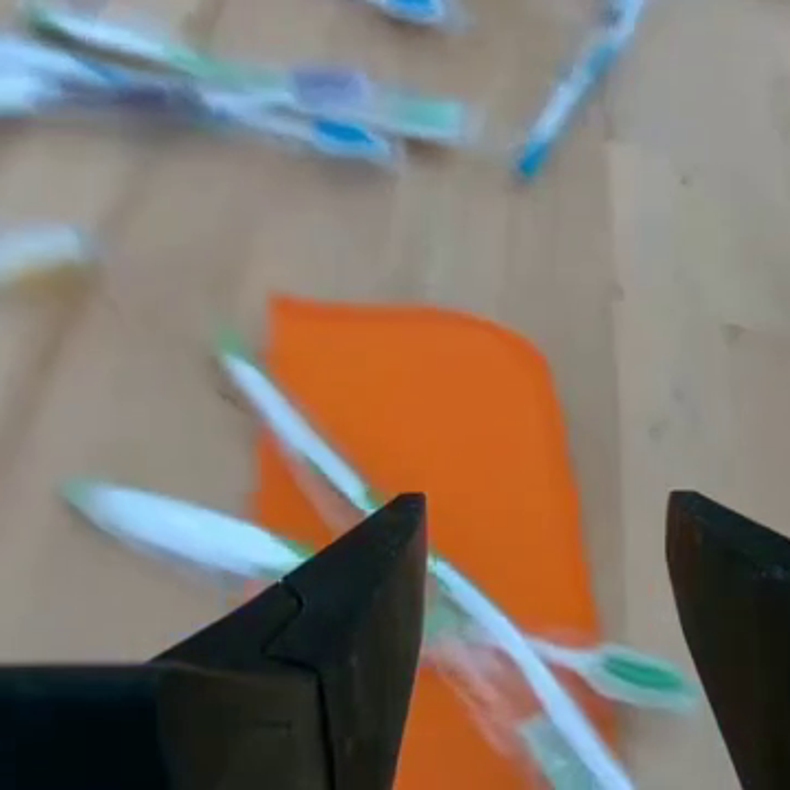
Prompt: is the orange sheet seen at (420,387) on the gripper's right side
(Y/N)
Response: N

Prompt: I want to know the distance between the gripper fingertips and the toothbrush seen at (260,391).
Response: ~144 mm

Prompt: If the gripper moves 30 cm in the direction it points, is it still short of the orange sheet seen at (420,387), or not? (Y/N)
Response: N

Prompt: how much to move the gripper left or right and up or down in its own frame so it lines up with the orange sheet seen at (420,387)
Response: left 29 mm, down 25 mm

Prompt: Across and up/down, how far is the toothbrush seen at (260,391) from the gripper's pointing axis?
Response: left 80 mm, down 22 mm

